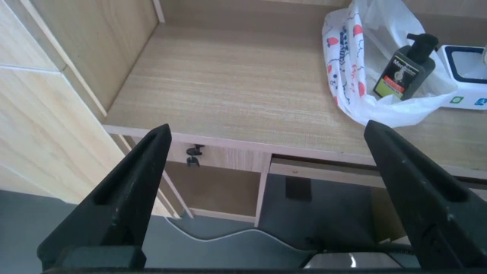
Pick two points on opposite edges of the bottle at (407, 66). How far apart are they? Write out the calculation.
Actual size ≈ 6.7 cm
Opposite edges: (393, 55), (425, 79)
Size in pixels = √((425 − 393)² + (79 − 55)²) = 40 px
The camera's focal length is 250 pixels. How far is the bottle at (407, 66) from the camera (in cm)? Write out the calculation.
Distance = focal length × actual size ÷ size in pixels = 250 × 6.7 ÷ 40 = 41.9 cm
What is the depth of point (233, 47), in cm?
59.0
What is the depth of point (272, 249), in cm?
100.6
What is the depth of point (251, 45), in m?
0.595
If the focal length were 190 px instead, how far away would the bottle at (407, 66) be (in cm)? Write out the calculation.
Distance = focal length × actual size ÷ size in pixels = 190 × 6.7 ÷ 40 = 31.8 cm
